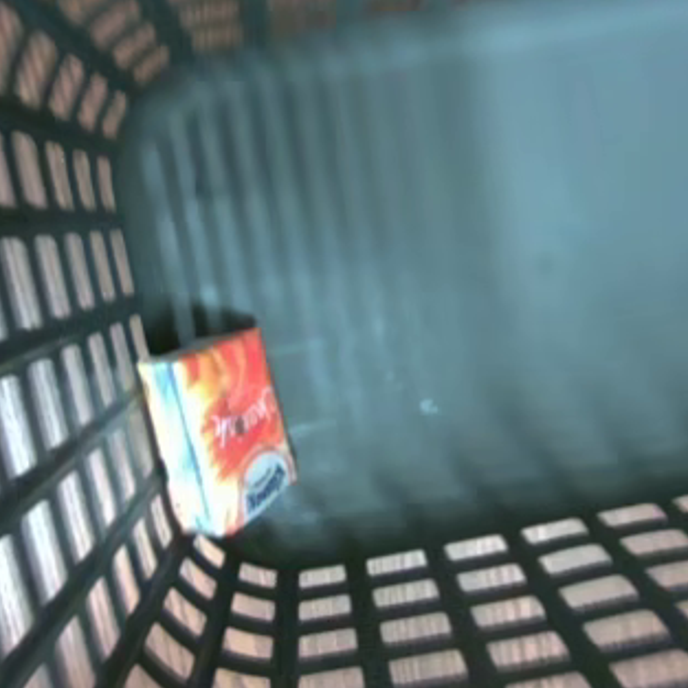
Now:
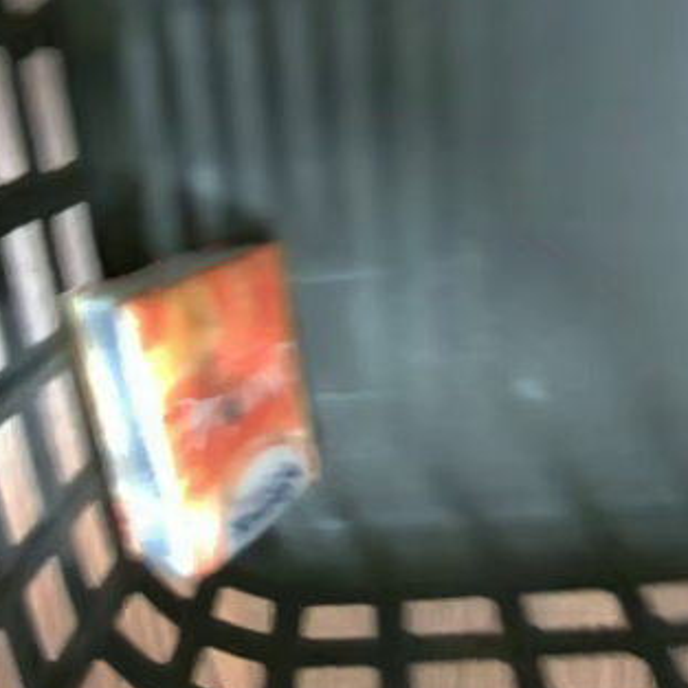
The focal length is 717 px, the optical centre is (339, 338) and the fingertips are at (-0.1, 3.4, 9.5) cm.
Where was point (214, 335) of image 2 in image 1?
[227, 379]
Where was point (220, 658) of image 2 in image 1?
[246, 597]
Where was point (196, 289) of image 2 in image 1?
[214, 352]
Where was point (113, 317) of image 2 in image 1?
[168, 371]
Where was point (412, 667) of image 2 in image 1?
[370, 590]
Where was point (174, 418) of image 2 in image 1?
[208, 428]
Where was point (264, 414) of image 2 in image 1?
[259, 431]
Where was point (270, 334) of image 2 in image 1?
[258, 381]
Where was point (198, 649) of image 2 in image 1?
[232, 592]
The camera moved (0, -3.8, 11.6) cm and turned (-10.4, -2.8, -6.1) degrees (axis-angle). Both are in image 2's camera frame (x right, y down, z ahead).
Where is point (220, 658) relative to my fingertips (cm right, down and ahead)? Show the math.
Match in image 1: (246, 597)
Lens distortion: small
Without the rotation = (246, 597) rotated by (10.4, 2.8, 6.1) degrees = (266, 448)
Parallax in y = 448 - 658 = -210 px
Pixels from centre = 448 - 338 = 110 px
Depth = (focal length × move down - pixels from centre × move ahead) / parallax = (717 × (-3.8) - 110 × 11.6) / (-210) = (-2724.6 - 1276) / (-210) = -4000.6 / (-210) = 19.1 cm
Right of the camera = (x - centre x) × depth / focal length = (220 - 339) × 19.1 / 717 = -3.2 cm
Down from the camera = (y - centre y) × depth / focal length = (658 - 338) × 19.1 / 717 = 8.5 cm
Offset = (right, down, depth) - fingertips = (-3.2, 8.5, 19.1) - (-0.1, 3.4, 9.5) = (-3.1, 5.1, 9.6) cm
Would the fingertips close on that exact spot? no
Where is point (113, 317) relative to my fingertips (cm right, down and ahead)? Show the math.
Match in image 1: (168, 371)
Lens distortion: small
Without the rotation = (168, 371) rotated by (10.4, 2.8, 6.1) degrees = (208, 224)
Parallax in x = 208 - 113 = 95 px
Pixels from centre = 208 - 339 = -131 px
Depth = (focal length × move right - pixels from centre × move ahead) / parallax = (717 × 0 - (-131) × 11.6) / 95 = (0 - (-1519.6)) / 95 = 1519.6 / 95 = 16.0 cm
Right of the camera = (x - centre x) × depth / focal length = (113 - 339) × 16.0 / 717 = -5.0 cm
Down from the camera = (y - centre y) × depth / focal length = (317 - 338) × 16.0 / 717 = -0.5 cm
Offset = (right, down, depth) - fingertips = (-5.0, -0.5, 16.0) - (-0.1, 3.4, 9.5) = (-4.9, -3.9, 6.5) cm
Would the fingertips close on that exact spot? no
